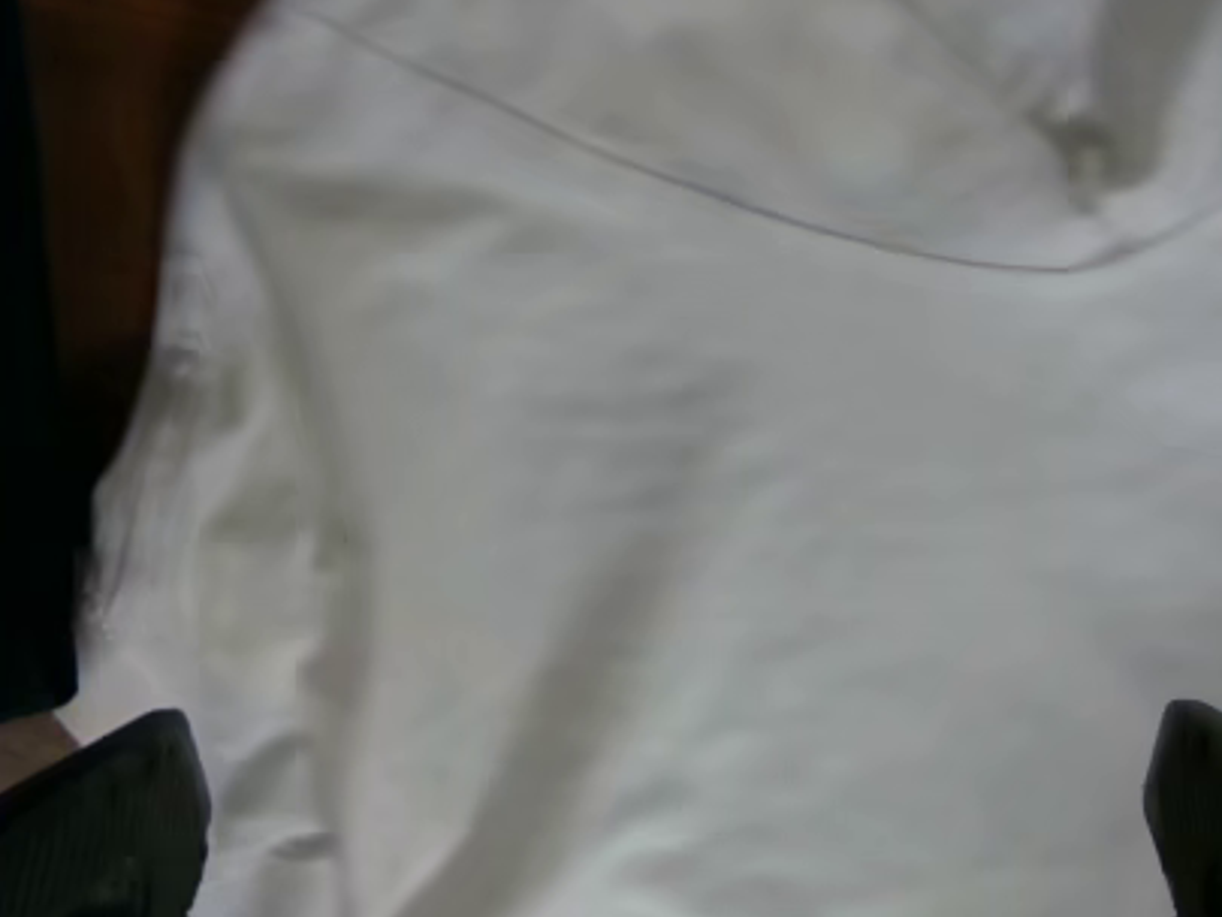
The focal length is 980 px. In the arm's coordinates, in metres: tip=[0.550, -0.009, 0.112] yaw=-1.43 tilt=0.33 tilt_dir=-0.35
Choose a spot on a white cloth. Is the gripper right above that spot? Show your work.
White cloth: at (840, 384)
Spot straight below the gripper: (592, 479)
Offset right in the picture ≈ 0.054 m
Offset up in the picture ≈ 0.020 m
Picture right, in the arm's axes = (cos(yaw), sin(yaw)) = (cos(-1.43), sin(-1.43)) = (0.140, -0.990)
Picture up, in the arm's axes = (-sin(yaw), cos(yaw)) = (0.990, 0.140)
Move = offset right × picture right + offset up × picture up = 0.054 × (0.140, -0.990) + 0.020 × (0.990, 0.140) = (0.027, -0.051) m
Target = tip + move = (0.550, -0.009) + (0.027, -0.051) = (0.577, -0.060) m
Distance to move = √(0.027² + (-0.051)²) = 0.058 m
Lined up (within 0.02 m)? 0.058 ≥ 0.02, so no
